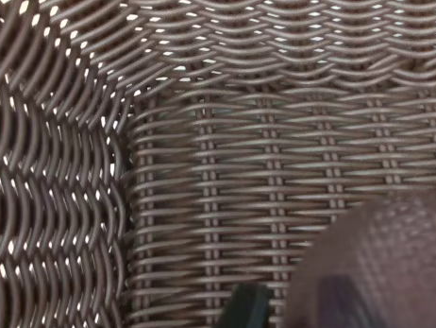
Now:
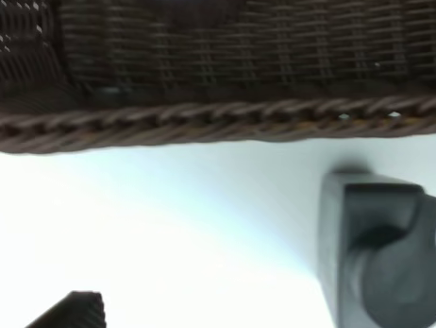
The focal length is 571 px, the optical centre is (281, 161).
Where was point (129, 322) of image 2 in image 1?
out of view
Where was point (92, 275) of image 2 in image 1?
out of view
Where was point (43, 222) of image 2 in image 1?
out of view
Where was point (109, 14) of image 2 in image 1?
[207, 322]
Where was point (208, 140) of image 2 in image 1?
out of view
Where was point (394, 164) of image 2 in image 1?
out of view
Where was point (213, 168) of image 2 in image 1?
out of view
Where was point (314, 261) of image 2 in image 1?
out of view
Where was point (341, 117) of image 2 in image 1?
out of view
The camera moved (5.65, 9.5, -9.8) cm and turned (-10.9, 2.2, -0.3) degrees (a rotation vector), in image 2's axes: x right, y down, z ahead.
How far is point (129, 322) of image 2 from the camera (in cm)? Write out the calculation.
Same point in image 1: out of view, so can't triangulate
Depth ≈ 31.6 cm
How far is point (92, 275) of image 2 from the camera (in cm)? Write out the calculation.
Same point in image 1: out of view, so can't triangulate
Depth ≈ 31.5 cm
